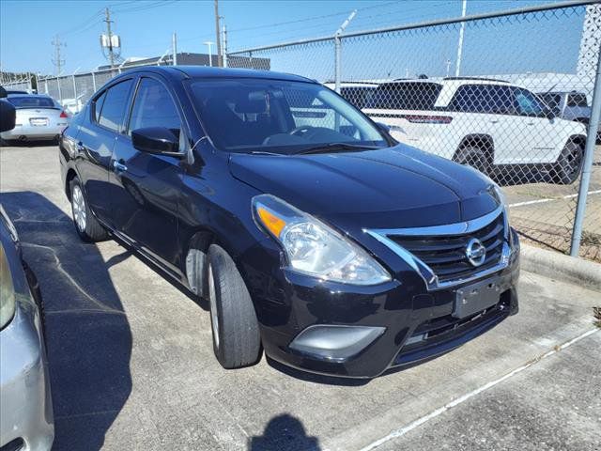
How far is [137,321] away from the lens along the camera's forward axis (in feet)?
10.8

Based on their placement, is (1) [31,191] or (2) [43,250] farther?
(1) [31,191]

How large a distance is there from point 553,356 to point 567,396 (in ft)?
1.43

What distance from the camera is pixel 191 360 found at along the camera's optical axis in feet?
9.27

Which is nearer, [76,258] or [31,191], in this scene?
[76,258]

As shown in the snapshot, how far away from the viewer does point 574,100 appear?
460 inches

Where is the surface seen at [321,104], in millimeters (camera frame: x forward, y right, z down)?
(3812, 163, -928)

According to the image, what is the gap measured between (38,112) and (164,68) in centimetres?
1024

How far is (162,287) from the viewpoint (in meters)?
3.87

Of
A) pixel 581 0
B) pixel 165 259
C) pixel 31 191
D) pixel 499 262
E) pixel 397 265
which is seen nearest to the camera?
pixel 397 265

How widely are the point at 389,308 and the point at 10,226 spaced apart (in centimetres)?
186

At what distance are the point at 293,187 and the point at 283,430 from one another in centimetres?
113

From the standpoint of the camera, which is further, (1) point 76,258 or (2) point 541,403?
(1) point 76,258

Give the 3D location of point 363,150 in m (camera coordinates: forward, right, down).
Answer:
(3.16, 0.40, -0.48)

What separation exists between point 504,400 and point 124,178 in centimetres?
279

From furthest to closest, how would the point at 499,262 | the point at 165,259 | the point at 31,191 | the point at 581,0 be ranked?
the point at 31,191 > the point at 581,0 > the point at 165,259 > the point at 499,262

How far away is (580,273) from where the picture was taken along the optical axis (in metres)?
4.02

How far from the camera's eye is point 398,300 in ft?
6.98

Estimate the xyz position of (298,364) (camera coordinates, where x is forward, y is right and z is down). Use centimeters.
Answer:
(225, -1, 63)

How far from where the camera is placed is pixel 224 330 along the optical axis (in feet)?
8.15

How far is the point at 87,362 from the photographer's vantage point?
2760mm

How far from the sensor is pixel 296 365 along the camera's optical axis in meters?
2.26

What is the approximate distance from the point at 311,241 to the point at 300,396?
2.86 feet
